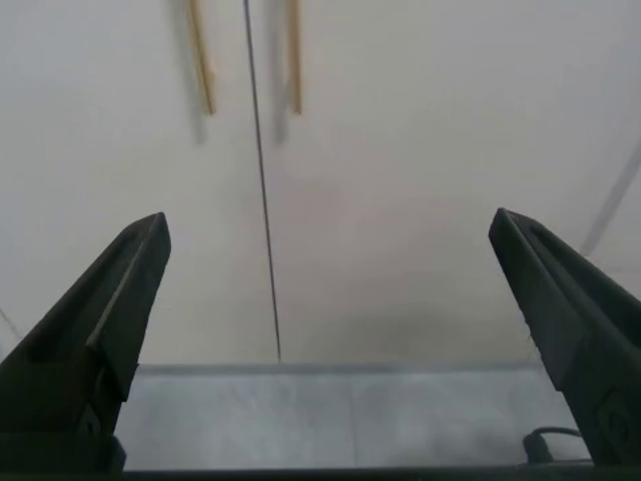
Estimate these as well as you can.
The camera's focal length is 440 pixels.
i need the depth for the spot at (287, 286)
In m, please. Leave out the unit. 0.613
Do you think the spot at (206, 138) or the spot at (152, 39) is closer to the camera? spot at (152, 39)
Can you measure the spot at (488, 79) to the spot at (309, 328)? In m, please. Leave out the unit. 0.434
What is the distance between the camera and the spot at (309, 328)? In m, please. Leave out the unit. 0.687
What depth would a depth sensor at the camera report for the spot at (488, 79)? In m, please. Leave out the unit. 0.422
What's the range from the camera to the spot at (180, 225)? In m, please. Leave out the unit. 0.521
